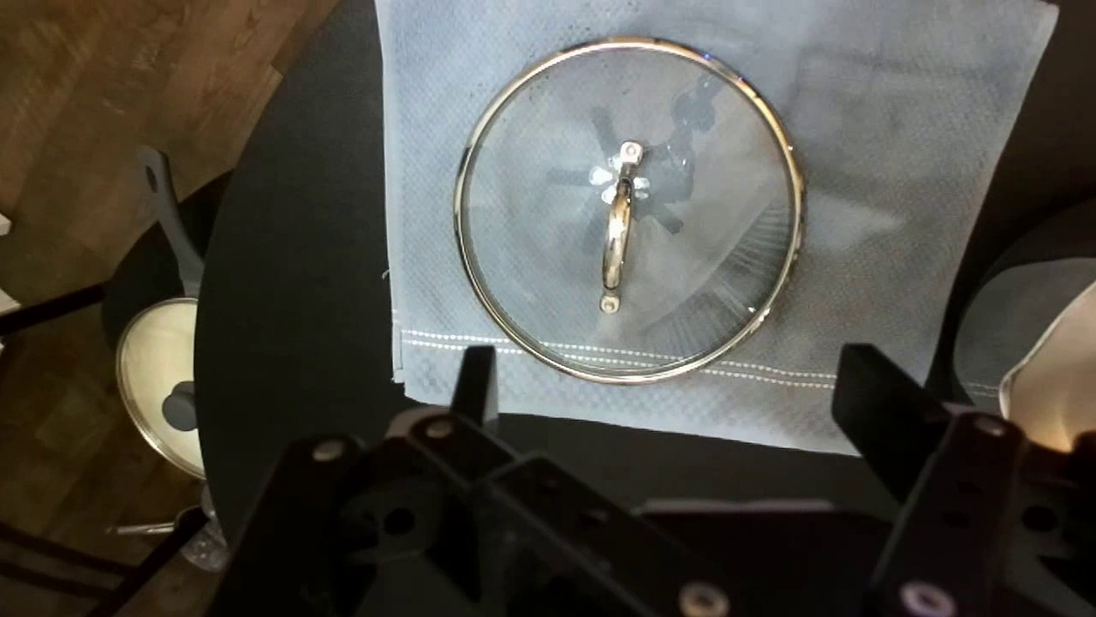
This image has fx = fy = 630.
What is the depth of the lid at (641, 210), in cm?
45.7
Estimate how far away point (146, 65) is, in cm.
130.8
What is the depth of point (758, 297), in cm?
46.3
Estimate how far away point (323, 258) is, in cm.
52.4
